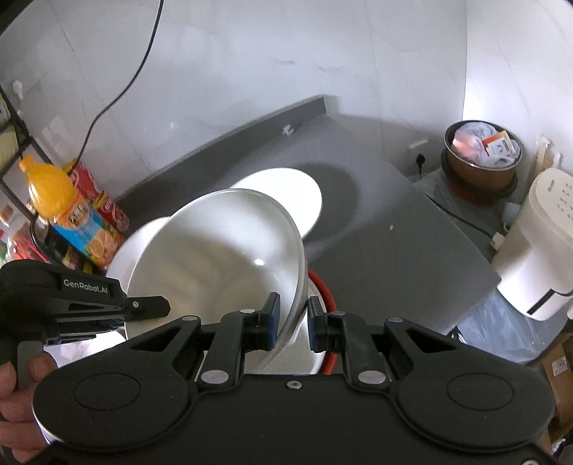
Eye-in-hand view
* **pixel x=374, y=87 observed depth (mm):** 574
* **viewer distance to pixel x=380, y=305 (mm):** 288
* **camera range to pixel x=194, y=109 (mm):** 463
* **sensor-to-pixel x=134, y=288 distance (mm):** 174
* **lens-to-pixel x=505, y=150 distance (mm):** 503
